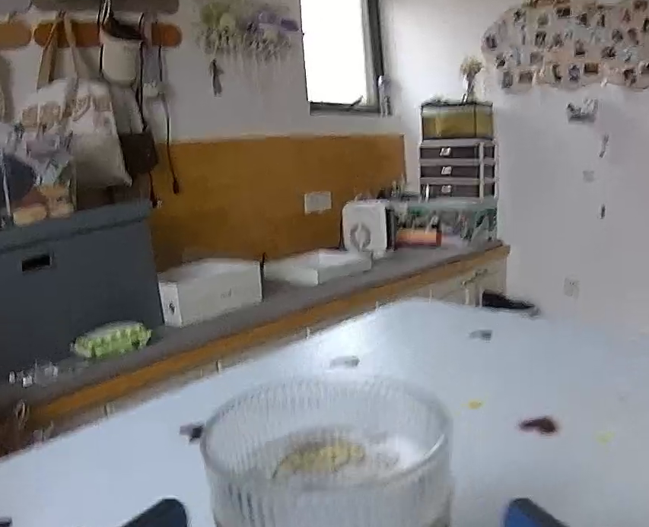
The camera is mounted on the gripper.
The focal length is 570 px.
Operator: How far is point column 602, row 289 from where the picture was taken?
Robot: 237.2 centimeters
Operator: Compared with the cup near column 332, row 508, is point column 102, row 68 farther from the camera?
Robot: Yes
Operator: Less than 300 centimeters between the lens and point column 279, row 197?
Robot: Yes
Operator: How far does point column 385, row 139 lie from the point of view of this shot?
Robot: 287.8 centimeters
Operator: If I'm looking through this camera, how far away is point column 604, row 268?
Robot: 235.9 centimeters
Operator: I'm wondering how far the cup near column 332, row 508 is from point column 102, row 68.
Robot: 193.5 centimeters
